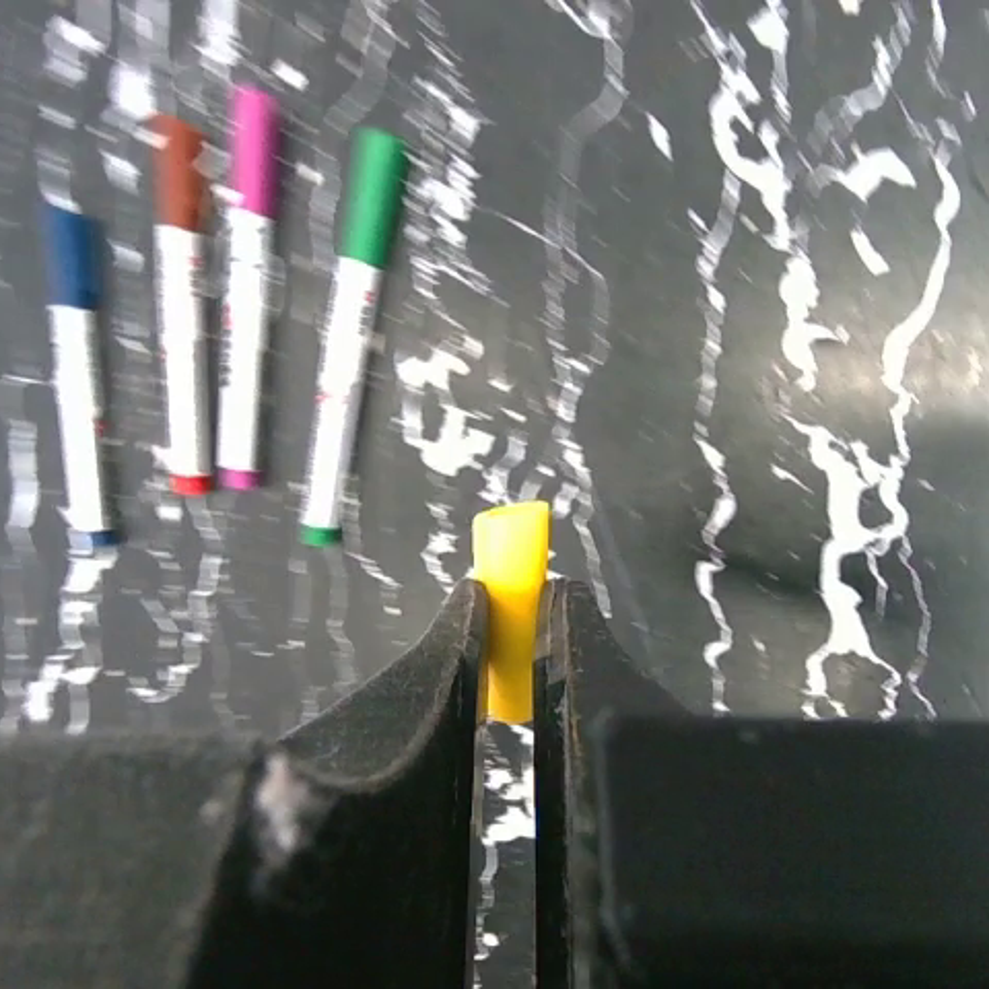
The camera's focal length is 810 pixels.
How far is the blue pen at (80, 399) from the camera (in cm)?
33.0
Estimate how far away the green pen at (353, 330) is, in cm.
27.3
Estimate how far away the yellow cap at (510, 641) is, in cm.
15.3
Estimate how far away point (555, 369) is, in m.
0.255
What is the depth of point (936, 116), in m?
0.206
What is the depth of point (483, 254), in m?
0.262
